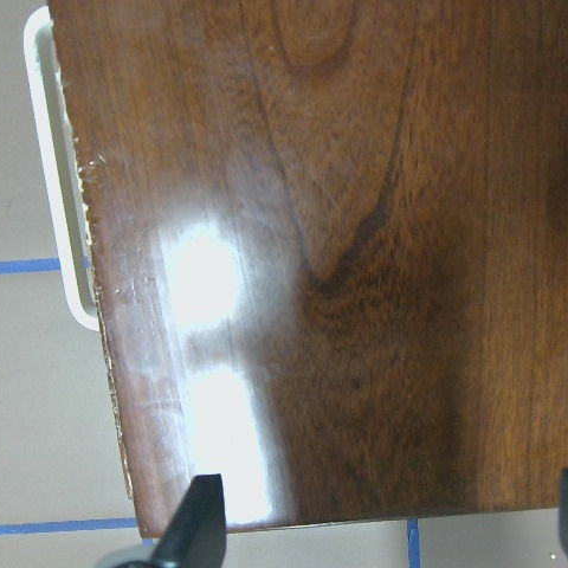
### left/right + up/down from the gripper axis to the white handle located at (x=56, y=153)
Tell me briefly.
Go 164 millimeters to the left and 112 millimeters up.

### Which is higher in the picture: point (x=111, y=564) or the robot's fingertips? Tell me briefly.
The robot's fingertips are higher in the picture.

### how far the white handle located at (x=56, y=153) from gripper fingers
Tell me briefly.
The gap is 242 millimeters.

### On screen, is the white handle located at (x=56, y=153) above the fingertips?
Yes.

